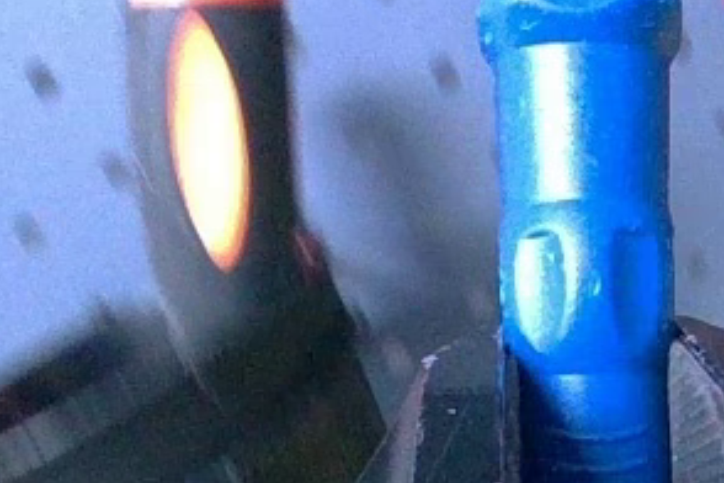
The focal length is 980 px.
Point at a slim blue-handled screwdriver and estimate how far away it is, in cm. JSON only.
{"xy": [579, 13], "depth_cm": 9.3}
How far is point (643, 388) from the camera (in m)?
0.092
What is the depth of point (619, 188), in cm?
9.3
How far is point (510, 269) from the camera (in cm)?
9.6
